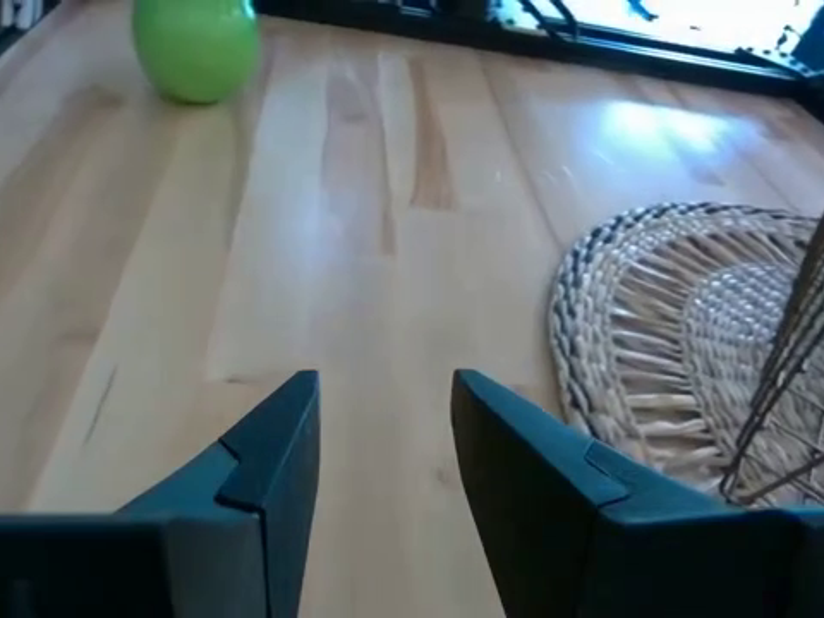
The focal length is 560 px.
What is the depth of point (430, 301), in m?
0.275
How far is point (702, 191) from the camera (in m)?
0.398
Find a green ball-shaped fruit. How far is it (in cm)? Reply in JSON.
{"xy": [196, 35], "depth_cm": 33.9}
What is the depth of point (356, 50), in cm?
47.9
